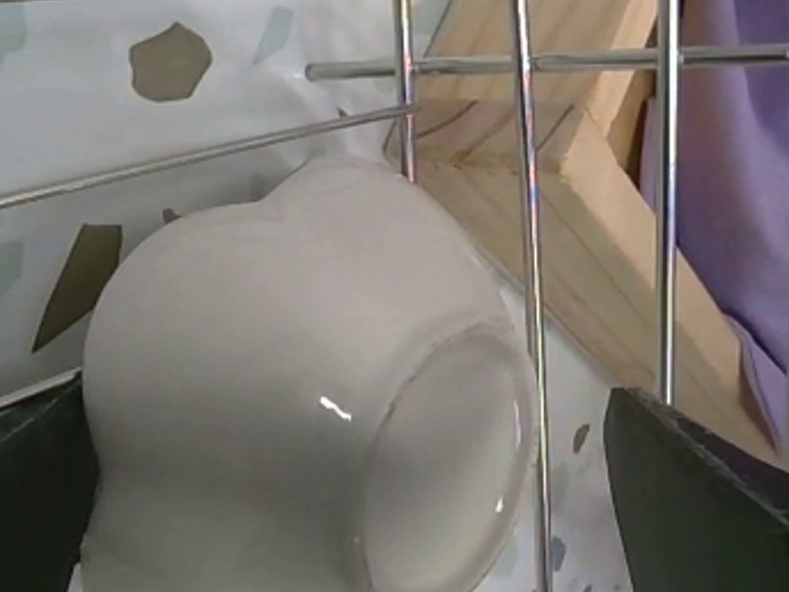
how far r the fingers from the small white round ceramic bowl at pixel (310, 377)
approx 2.0 cm

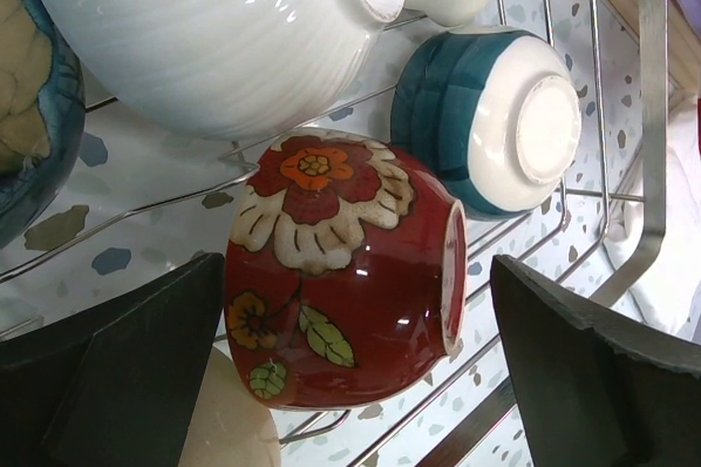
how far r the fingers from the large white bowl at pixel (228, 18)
approx 8.2 cm

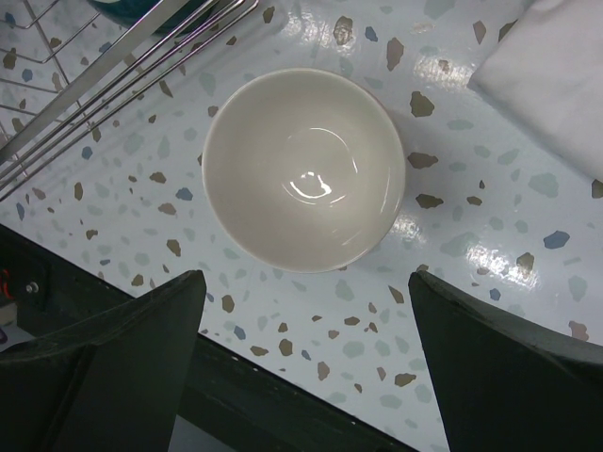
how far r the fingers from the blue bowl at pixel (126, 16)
approx 23.3 cm

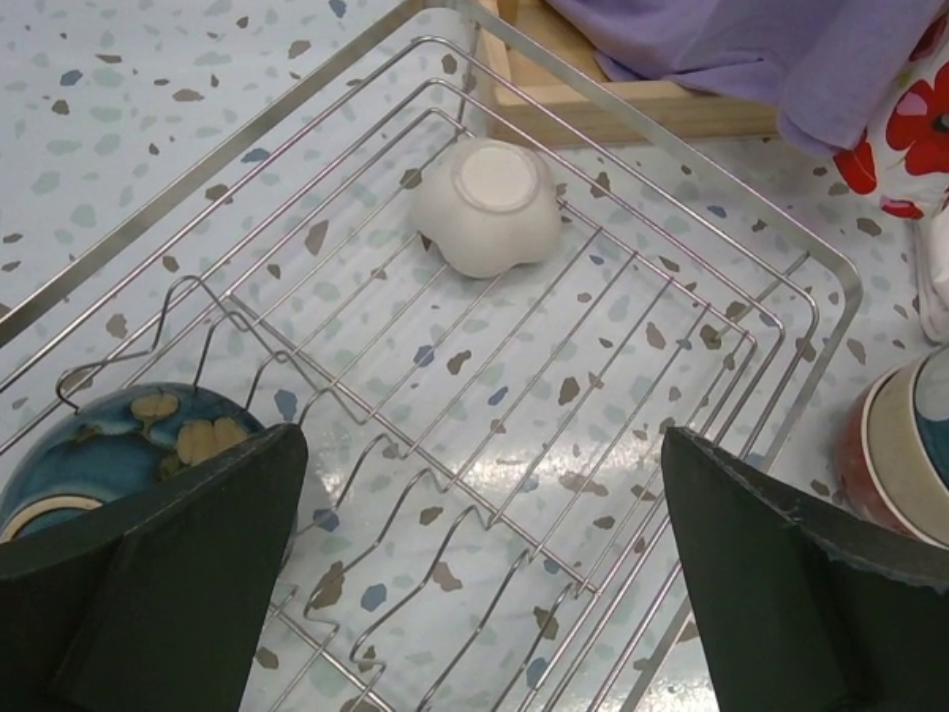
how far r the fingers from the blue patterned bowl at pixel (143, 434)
approx 17.5 cm

